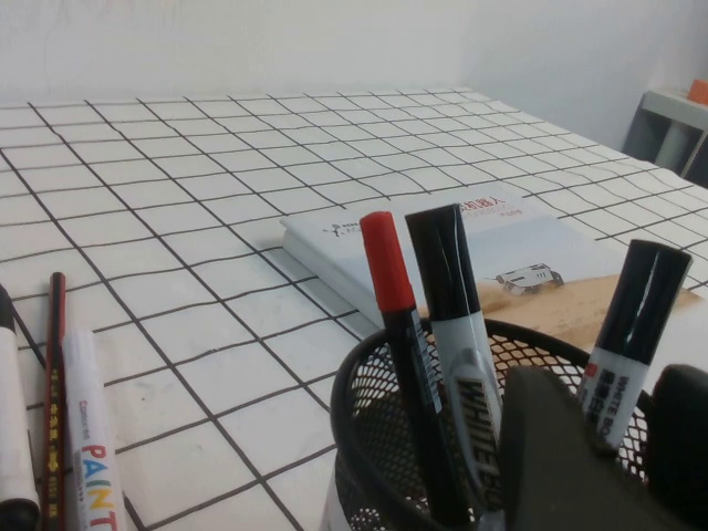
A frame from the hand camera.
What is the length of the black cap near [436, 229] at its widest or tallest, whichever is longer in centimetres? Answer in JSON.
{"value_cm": 3}

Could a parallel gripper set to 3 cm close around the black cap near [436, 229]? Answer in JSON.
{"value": true}

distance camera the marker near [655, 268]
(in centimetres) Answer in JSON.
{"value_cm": 17}

